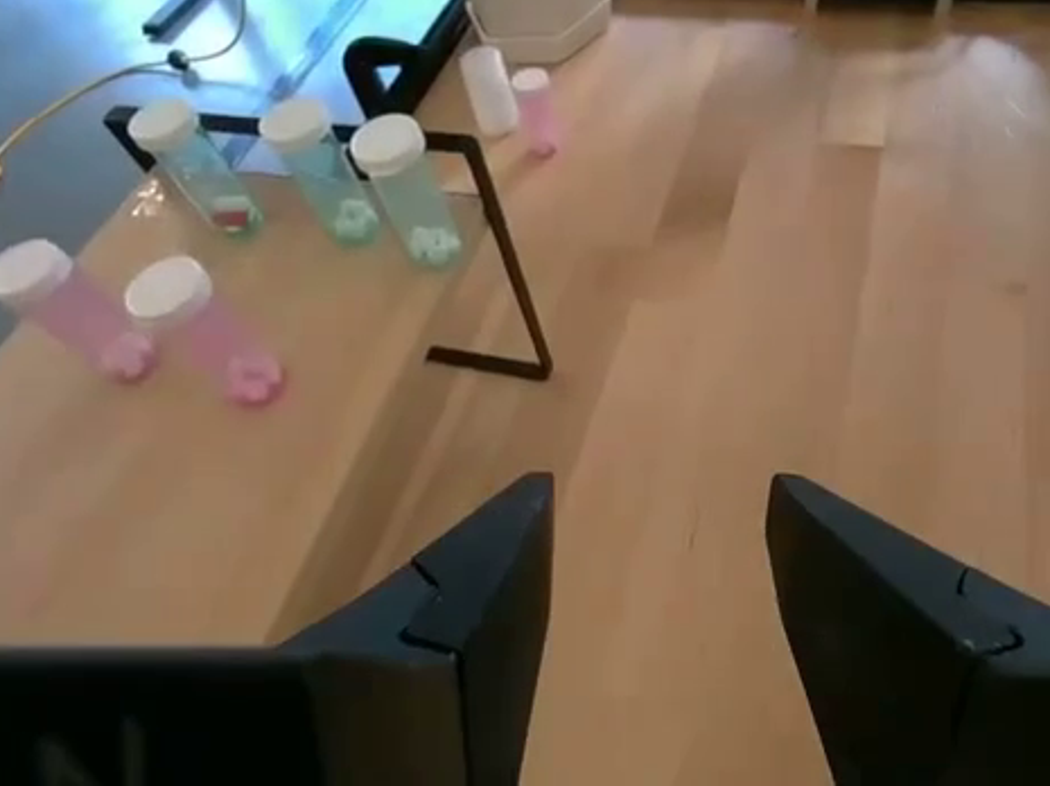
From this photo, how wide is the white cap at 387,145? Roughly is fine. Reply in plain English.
Around 3 cm across.
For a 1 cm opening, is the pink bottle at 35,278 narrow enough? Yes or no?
no
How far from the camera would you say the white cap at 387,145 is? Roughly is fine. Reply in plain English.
About 27 cm.
